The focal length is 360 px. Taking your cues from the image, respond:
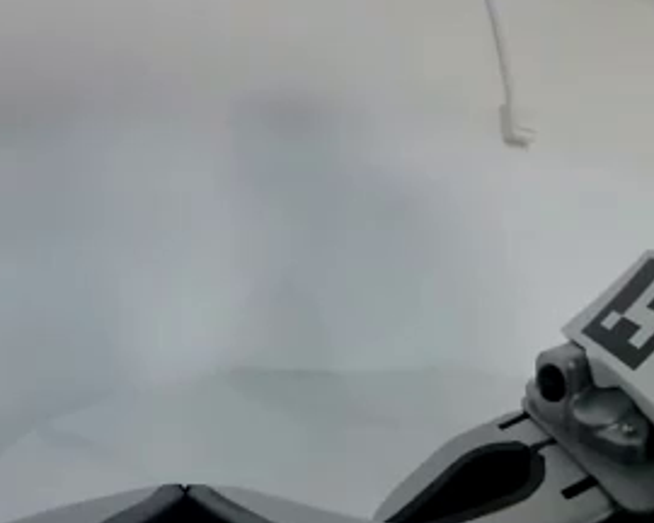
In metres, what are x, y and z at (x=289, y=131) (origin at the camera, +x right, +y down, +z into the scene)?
(-0.062, -0.250, 0.706)

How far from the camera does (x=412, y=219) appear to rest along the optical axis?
2.567 feet

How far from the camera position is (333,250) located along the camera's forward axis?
2.413 feet

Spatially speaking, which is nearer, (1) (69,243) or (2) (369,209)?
(1) (69,243)

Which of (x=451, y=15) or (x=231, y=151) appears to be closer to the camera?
(x=231, y=151)

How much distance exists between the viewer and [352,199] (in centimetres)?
74.5

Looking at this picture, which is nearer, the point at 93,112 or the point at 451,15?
the point at 93,112

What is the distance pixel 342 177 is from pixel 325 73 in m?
0.213

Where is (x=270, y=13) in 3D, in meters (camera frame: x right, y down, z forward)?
(-0.081, -0.511, 0.698)

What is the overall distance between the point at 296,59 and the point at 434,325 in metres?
0.605

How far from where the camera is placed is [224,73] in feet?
2.196

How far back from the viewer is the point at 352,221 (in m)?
0.746

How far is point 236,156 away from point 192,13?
32.1 centimetres

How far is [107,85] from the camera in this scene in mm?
599

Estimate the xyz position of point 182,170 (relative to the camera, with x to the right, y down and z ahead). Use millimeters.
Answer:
(-258, -177, 646)

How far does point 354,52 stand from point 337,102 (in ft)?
0.406

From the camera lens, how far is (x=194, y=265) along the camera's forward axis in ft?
2.150

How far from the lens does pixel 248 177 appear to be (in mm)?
683

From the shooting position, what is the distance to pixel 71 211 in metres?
0.579

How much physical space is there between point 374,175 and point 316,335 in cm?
33.4

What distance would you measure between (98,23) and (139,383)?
0.759 meters
